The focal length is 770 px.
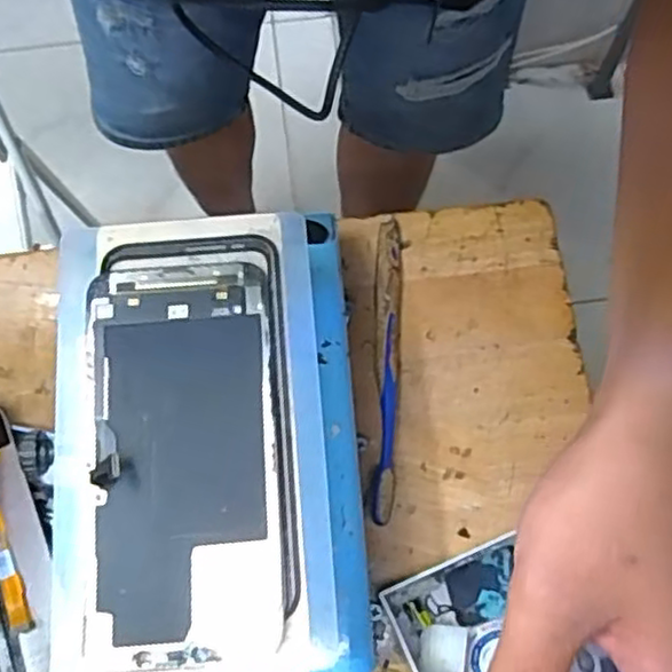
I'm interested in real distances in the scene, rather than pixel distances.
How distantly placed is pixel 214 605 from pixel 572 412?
0.249 m

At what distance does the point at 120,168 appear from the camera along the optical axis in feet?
4.255

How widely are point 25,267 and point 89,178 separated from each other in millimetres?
880

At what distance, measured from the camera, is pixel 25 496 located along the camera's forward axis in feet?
1.360

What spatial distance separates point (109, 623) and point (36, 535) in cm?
15.0

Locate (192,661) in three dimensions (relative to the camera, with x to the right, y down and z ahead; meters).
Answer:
(-0.051, 0.116, 0.268)

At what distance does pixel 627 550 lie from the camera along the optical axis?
227mm

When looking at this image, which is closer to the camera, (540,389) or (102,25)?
(540,389)

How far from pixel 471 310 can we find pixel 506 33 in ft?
1.183

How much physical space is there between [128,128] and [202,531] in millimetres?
614

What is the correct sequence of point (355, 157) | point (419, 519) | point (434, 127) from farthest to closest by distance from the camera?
1. point (355, 157)
2. point (434, 127)
3. point (419, 519)

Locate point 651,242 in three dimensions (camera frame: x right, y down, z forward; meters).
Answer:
(0.115, -0.034, 0.284)

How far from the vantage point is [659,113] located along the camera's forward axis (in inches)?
12.00

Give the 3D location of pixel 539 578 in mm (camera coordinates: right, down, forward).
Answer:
(62, 74, 232)

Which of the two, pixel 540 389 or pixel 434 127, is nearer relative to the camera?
pixel 540 389

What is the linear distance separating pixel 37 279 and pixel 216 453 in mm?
238

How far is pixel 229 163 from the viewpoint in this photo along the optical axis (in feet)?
3.311

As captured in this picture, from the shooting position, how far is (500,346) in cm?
45.7

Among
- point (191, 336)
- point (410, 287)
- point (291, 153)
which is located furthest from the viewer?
point (291, 153)

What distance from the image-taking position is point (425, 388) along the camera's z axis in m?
0.450

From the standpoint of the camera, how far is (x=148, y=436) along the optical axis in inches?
11.87

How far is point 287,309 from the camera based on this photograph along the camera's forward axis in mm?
324

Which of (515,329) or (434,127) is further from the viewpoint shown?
(434,127)
